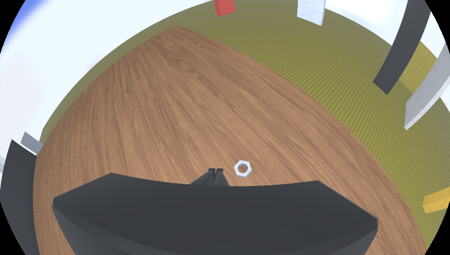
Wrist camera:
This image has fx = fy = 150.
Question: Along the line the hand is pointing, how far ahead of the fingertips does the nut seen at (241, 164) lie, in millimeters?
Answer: About 39 mm along the axis.

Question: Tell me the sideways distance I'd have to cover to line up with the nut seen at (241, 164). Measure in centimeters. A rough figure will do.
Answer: Looks like 3 cm to the right.

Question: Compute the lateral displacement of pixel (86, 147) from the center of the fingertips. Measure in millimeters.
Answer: Maybe 345 mm to the left.

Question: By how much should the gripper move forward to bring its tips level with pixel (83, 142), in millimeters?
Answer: 120 mm in the pointing direction.

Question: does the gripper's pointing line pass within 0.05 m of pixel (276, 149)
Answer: No.

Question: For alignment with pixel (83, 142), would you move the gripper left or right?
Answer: Left, I think.

